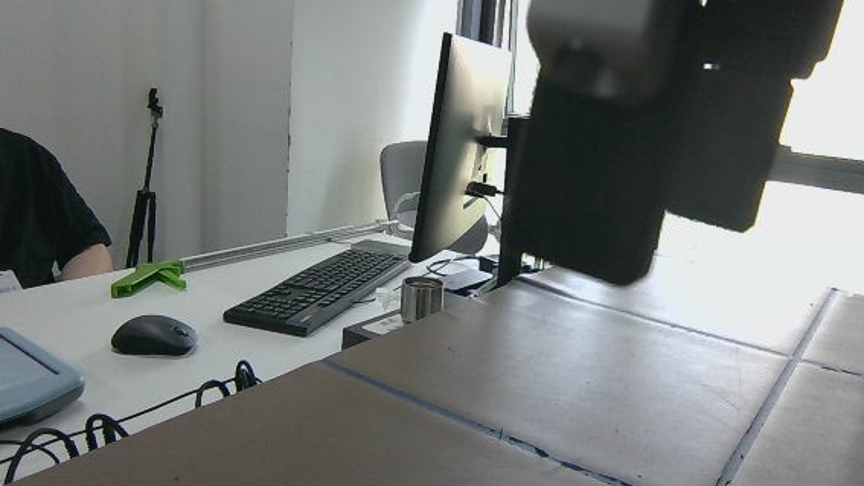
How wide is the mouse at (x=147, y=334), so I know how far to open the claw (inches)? 2.1 in
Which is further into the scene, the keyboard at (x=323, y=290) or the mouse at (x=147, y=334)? the keyboard
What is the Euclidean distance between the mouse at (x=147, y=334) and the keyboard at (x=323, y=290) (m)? 0.319 m
